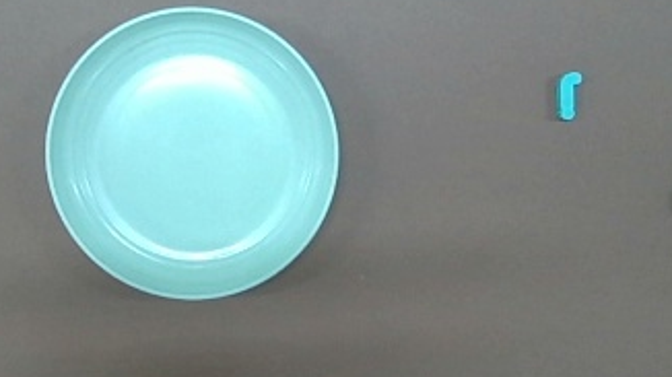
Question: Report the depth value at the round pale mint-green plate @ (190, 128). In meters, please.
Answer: 0.554 meters

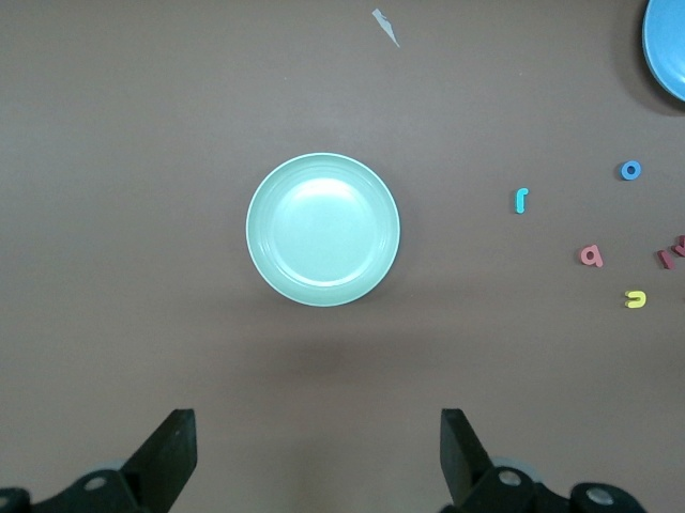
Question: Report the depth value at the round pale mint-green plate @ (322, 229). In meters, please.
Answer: 0.550 meters

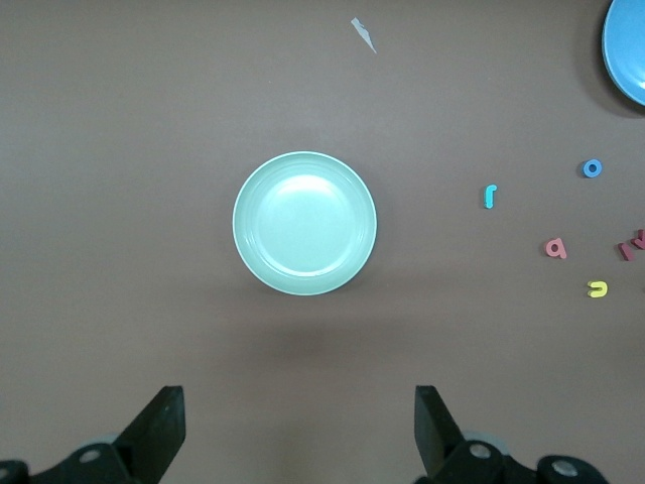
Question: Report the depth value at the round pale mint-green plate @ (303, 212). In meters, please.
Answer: 0.551 meters

